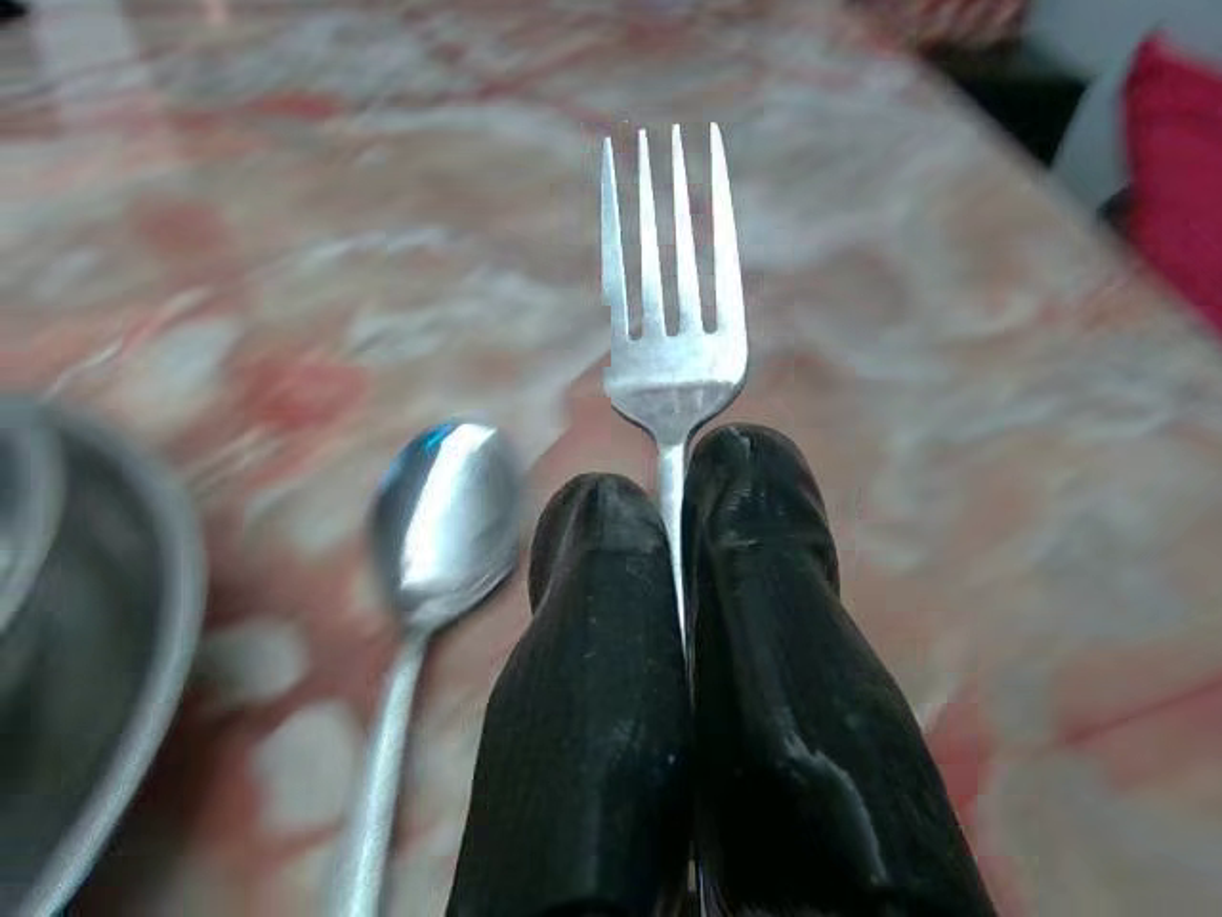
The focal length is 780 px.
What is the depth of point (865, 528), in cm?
21.8
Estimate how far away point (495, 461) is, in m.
0.203
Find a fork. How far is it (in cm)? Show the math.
Location: (676, 381)
Endpoints: (608, 393), (738, 391)
Size in pixels = sqrt((738 - 608)^2 + (393 - 391)^2) = 130 px
Physical size: about 2.0 cm
Depth = focal length * physical size / size in pixels = 780 * 2.0 / 130 = 12.0 cm
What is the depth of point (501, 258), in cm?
31.8
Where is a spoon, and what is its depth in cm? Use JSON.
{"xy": [443, 520], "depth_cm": 19.0}
